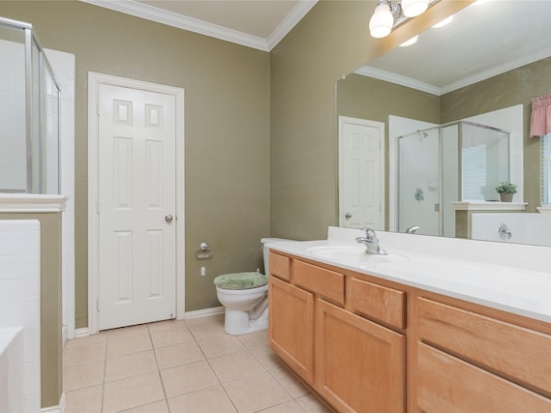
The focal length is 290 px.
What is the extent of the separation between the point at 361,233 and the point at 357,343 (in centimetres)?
86

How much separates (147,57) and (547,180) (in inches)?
114

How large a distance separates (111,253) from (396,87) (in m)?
2.50

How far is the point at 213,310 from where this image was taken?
2.81 meters

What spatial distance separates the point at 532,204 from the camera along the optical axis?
3.89 ft

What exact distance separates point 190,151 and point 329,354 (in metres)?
2.10

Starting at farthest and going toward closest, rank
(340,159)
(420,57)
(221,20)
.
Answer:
(221,20) > (340,159) > (420,57)

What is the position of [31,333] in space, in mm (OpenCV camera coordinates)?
(-1152, 598, 1311)

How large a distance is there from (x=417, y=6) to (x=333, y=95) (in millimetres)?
760

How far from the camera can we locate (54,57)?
7.18 feet

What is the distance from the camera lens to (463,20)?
1.42m

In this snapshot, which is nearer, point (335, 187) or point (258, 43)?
point (335, 187)

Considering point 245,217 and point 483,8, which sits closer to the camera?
point 483,8

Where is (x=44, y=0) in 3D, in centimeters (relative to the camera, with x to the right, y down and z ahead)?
(-180, -160, 216)

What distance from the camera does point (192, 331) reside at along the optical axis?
2.42m

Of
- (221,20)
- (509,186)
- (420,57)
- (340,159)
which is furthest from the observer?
(221,20)

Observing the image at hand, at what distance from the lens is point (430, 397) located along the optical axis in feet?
3.08

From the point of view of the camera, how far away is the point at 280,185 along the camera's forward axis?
2916 mm

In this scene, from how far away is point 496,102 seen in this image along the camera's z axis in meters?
1.30

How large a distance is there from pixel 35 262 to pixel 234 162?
191 cm

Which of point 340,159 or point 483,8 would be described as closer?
point 483,8

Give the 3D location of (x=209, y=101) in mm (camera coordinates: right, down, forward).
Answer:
(-656, -1042, 2813)

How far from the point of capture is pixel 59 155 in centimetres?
219
